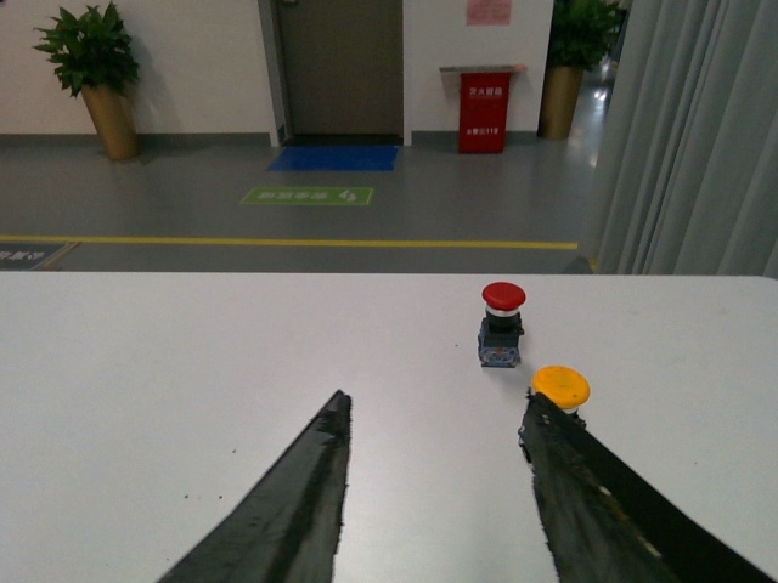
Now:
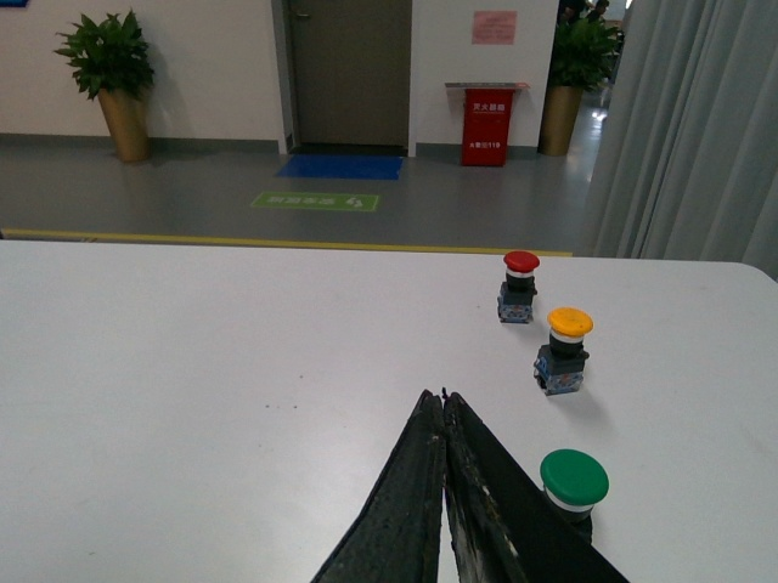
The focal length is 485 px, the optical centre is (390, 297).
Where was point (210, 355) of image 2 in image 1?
[132, 421]
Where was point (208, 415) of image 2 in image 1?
[113, 512]
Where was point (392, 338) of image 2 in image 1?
[350, 392]
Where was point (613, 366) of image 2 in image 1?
[615, 425]
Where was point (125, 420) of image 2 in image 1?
[8, 523]
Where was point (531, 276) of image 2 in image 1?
[517, 313]
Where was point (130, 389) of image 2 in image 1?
[25, 474]
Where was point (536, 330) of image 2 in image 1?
[523, 378]
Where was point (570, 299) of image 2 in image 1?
[565, 331]
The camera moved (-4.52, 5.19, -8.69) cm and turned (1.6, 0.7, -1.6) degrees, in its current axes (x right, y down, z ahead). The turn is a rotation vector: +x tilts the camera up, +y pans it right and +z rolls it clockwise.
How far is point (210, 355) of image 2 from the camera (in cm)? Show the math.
In image 1: (132, 421)
Lens distortion: small
With the camera's turn undone = (132, 421) rotated by (-1.6, -0.7, 1.6) degrees = (119, 429)
Parallax in x = 119 - 210 = -91 px
Pixels from centre = 119 - 390 = -271 px
Depth = (focal length * move right - pixels from centre * move ahead) / parallax = (485 * (-4.52) - (-271) * (-8.69)) / (-91) = (-2192.2 - 2354.99) / (-91) = -4547.19 / (-91) = 50.0 cm
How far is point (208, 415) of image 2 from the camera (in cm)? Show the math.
In image 1: (113, 512)
Lens distortion: small
With the camera's turn undone = (113, 512) rotated by (-1.6, -0.7, 1.6) degrees = (95, 522)
Parallax in x = 95 - 208 = -113 px
Pixels from centre = 95 - 390 = -295 px
Depth = (focal length * move right - pixels from centre * move ahead) / parallax = (485 * (-4.52) - (-295) * (-8.69)) / (-113) = (-2192.2 - 2563.55) / (-113) = -4755.75 / (-113) = 42.1 cm
